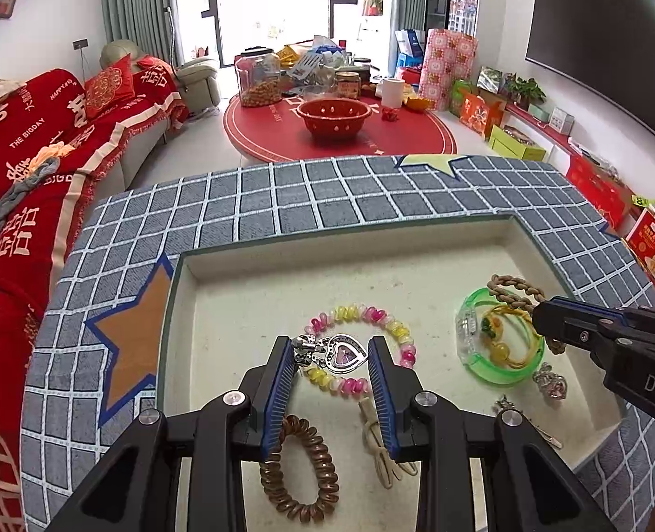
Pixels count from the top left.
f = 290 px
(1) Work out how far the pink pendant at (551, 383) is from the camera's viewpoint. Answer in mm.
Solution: About 142 millimetres from the camera.
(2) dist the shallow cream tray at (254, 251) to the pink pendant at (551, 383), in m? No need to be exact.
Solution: I'd say 0.24 metres.
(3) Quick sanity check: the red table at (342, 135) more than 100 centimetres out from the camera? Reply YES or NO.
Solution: NO.
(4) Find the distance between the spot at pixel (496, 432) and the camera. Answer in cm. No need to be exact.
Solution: It's about 6 centimetres away.
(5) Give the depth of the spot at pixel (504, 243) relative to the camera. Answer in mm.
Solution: Close to 238 millimetres.
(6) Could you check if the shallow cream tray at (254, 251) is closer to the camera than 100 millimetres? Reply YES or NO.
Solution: NO.
